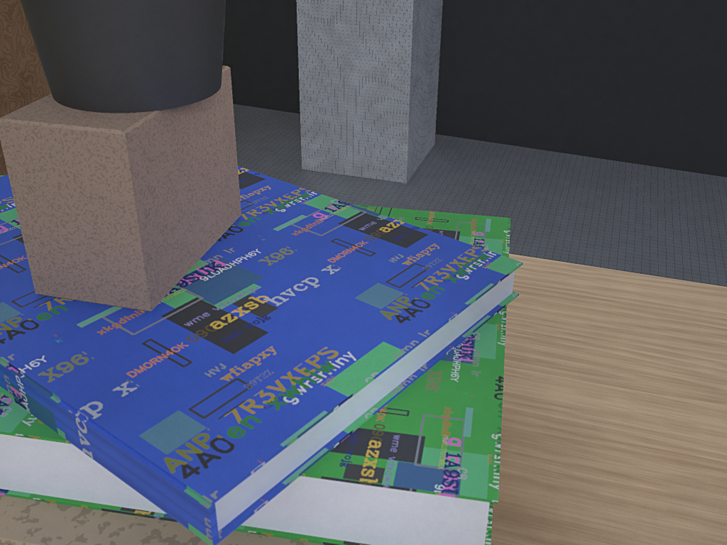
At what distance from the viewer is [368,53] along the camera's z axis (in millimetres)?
2770

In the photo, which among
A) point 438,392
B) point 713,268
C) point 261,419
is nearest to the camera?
point 261,419

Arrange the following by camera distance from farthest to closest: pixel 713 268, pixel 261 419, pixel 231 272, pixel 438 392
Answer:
pixel 713 268
pixel 231 272
pixel 438 392
pixel 261 419

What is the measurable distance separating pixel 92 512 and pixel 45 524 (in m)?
0.013

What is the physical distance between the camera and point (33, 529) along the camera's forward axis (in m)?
0.219

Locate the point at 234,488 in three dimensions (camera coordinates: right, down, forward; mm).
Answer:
(-31, 51, 185)

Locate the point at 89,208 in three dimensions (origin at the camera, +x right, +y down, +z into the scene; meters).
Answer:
(-0.081, -0.019, 0.231)

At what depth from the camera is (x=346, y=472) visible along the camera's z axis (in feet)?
0.668

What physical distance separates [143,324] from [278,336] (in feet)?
0.139

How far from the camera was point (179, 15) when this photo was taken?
22.1 centimetres

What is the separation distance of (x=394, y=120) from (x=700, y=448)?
2.573m

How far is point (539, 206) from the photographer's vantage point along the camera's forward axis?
2.796 meters

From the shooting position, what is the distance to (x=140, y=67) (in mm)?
223

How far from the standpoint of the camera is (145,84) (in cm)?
22.6

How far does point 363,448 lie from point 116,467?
64mm

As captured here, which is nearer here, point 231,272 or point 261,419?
point 261,419

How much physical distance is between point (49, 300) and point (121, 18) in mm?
94

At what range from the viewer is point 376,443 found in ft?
0.700

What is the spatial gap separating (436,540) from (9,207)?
0.708 ft

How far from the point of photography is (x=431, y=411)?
226 millimetres

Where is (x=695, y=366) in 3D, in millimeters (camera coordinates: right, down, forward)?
(180, 51, 423)

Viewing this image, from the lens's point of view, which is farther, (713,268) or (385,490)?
(713,268)
